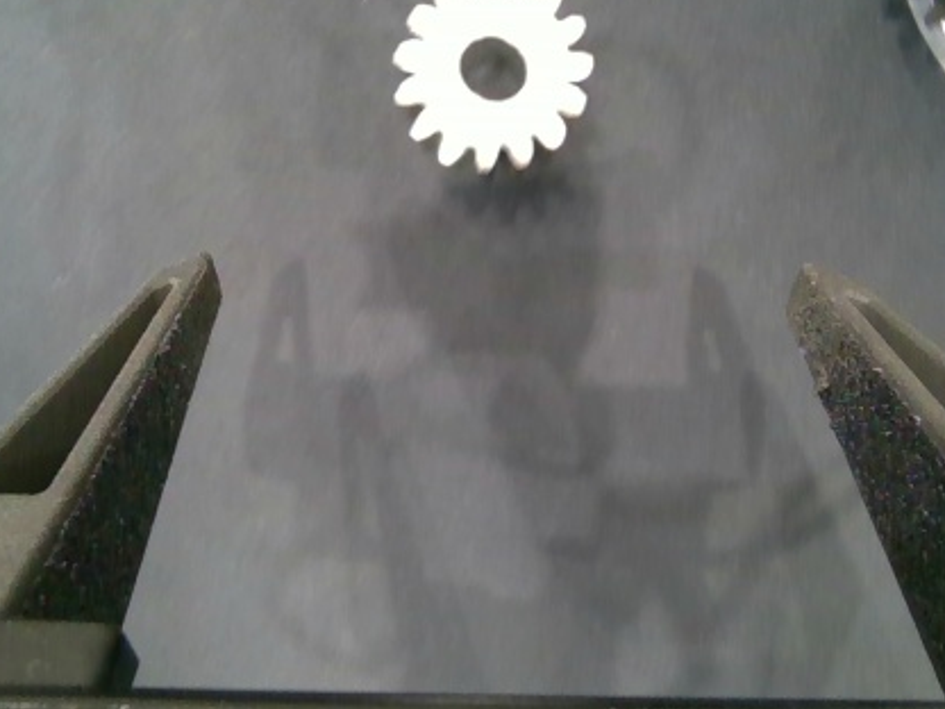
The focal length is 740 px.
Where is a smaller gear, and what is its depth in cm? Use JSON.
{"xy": [491, 64], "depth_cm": 16.7}
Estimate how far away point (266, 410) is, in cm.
19.4
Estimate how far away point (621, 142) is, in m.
0.18
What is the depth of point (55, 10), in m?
0.18
